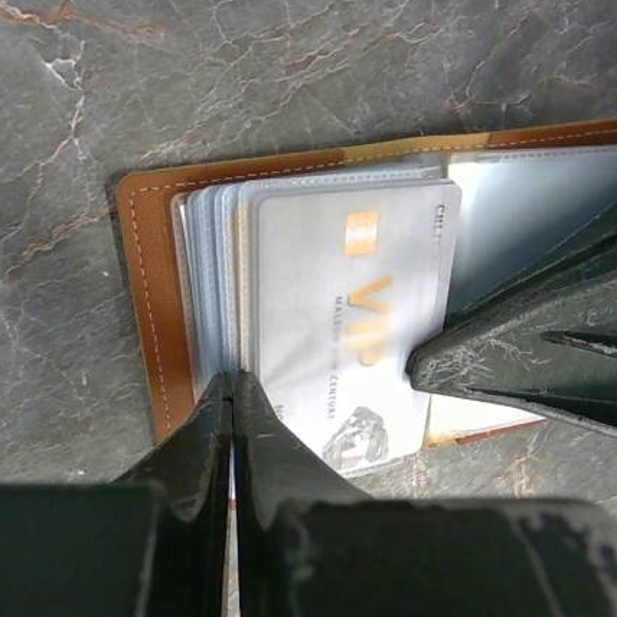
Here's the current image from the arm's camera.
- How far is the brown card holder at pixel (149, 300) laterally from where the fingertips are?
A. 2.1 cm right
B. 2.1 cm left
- B
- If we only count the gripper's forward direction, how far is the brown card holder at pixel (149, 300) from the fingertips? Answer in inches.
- 0.6 in
